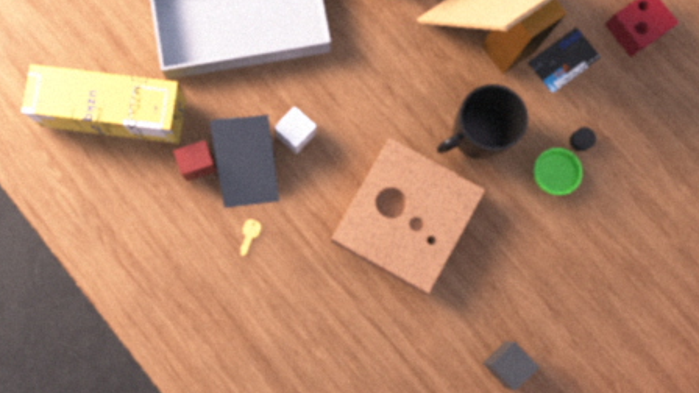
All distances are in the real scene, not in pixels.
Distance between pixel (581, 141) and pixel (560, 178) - 2 inches
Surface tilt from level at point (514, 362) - 0 degrees
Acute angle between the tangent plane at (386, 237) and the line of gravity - 90 degrees
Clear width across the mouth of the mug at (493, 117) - 3 inches
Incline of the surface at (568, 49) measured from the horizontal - 0 degrees
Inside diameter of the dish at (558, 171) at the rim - 2 inches
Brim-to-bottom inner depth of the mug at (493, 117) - 3 inches
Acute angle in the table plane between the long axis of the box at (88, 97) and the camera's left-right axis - 6 degrees
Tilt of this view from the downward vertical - 11 degrees
